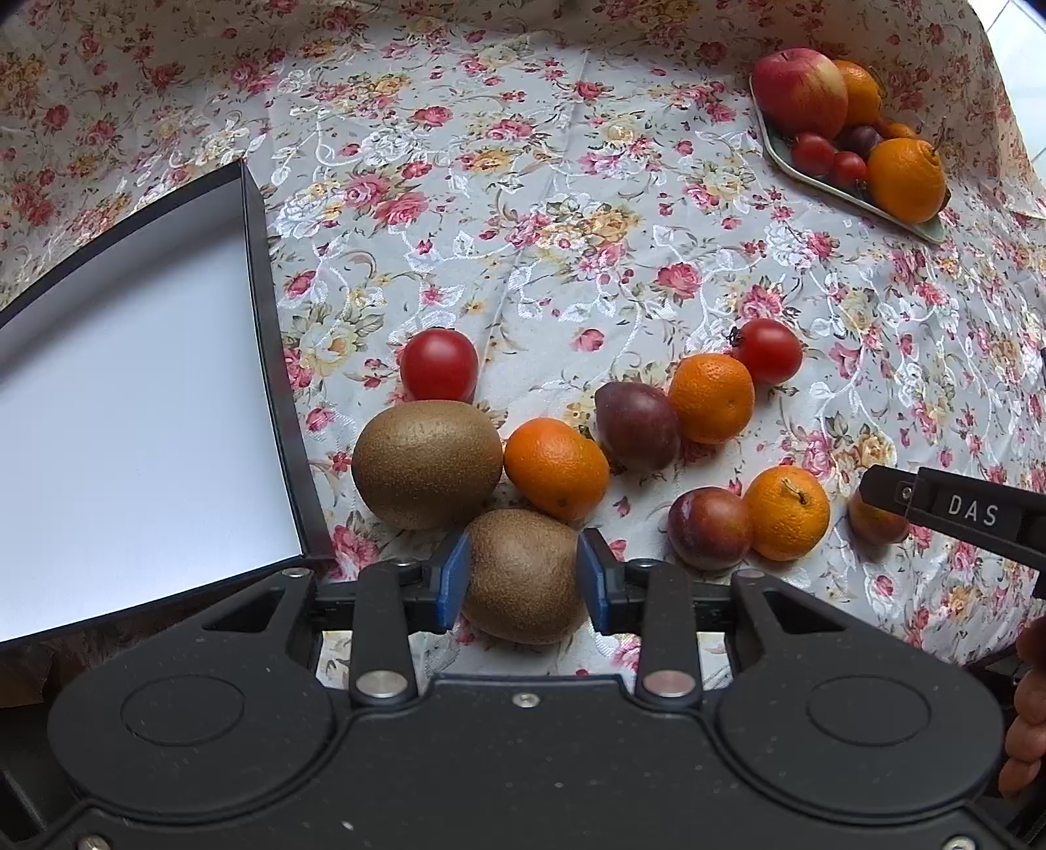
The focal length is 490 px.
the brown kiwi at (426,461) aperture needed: 2 in
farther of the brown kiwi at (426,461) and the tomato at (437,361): the tomato
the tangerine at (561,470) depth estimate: 7 in
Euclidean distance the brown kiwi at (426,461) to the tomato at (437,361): 2 in
